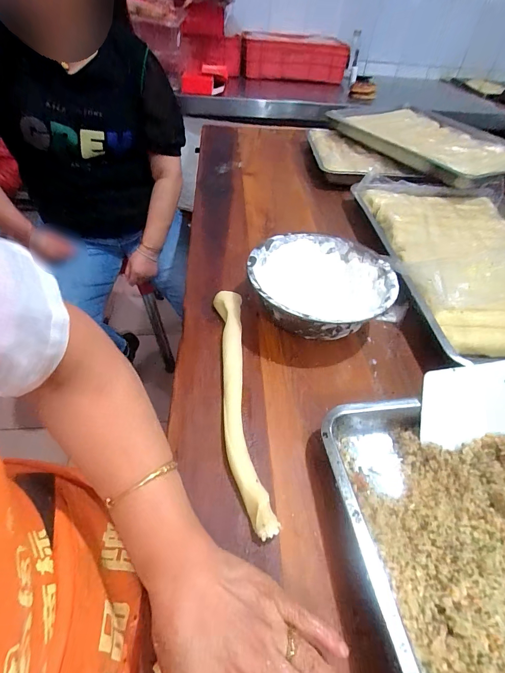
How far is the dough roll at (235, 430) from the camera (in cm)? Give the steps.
Edge pixels: (218, 292), (263, 541)
True size ~ 33.4 cm
Apparent size = sqrt((263 - 218)**2 + (541 - 292)**2) = 253 px
Focal length ~ 340 px
Distance from the camera = focal length * true size / apparent size = 340 * 33.4 / 253 = 44.9 cm
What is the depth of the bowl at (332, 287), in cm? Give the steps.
Edge pixels: (250, 284), (399, 284)
True size ~ 23.8 cm
Apparent size = 399 - 250 = 149 px
Distance from the camera = focal length * true size / apparent size = 340 * 23.8 / 149 = 54.3 cm
